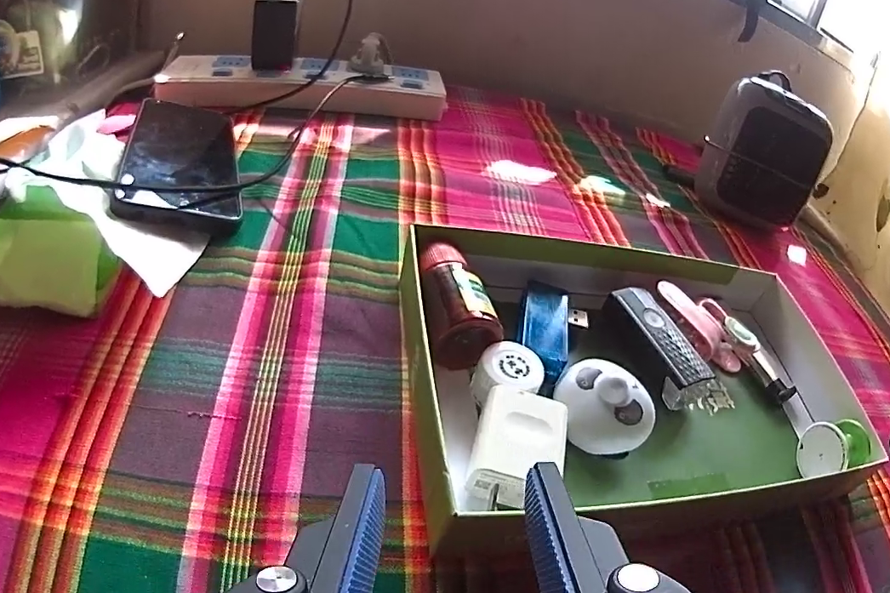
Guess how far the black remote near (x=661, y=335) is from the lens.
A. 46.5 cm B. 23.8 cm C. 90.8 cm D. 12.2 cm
B. 23.8 cm
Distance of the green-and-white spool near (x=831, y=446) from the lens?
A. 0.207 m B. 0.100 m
A. 0.207 m
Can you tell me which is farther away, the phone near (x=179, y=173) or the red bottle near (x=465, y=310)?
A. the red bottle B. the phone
B. the phone
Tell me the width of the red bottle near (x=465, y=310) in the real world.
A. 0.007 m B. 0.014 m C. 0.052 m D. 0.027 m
D. 0.027 m
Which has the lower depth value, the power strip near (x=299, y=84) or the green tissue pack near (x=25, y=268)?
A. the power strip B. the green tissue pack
B. the green tissue pack
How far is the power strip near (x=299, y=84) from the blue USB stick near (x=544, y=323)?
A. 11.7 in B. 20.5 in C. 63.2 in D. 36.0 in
A. 11.7 in
